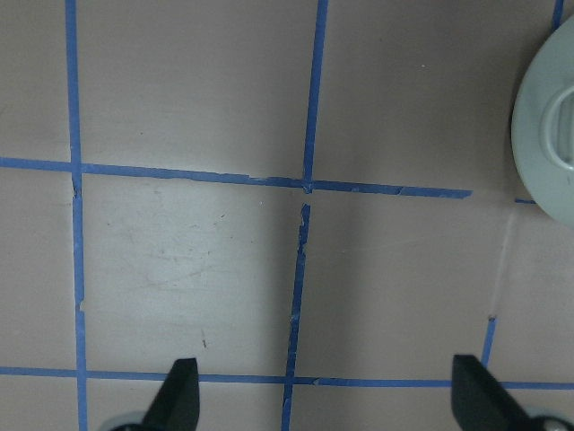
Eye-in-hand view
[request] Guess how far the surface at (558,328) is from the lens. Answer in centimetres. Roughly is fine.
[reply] 51 cm
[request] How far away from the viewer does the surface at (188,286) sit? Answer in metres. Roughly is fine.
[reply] 0.46 m
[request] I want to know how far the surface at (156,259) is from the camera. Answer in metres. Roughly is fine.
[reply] 0.45 m
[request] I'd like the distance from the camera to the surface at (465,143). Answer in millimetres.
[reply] 446 mm
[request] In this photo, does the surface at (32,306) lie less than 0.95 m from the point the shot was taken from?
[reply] yes
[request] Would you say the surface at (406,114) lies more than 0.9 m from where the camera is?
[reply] no
